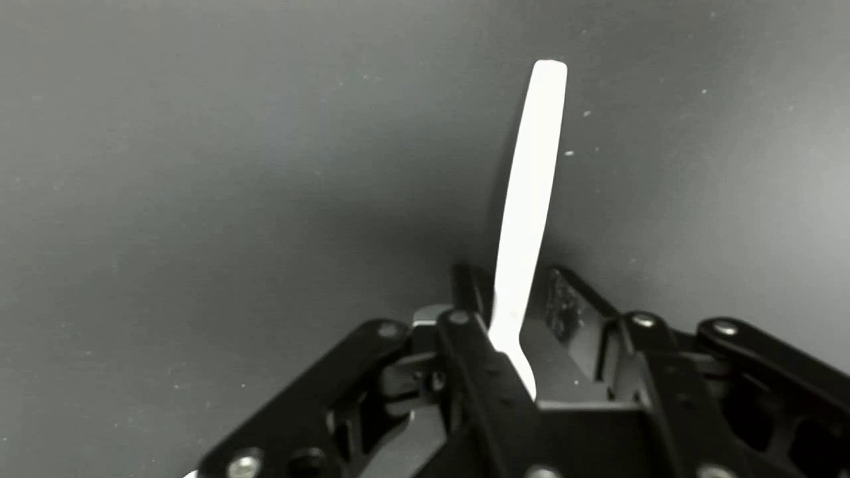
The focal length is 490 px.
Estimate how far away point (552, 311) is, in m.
0.17
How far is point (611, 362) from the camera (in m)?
0.12
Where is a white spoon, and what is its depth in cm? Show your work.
Pixel: (531, 173)
Opposite edges: (501, 226), (544, 230)
Apparent size = sqrt((544 - 501)^2 + (230 - 226)^2) = 43 px
Actual size: about 1.4 cm
Depth = focal length * actual size / apparent size = 490 * 1.4 / 43 = 16.0 cm
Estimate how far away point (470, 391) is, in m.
0.09
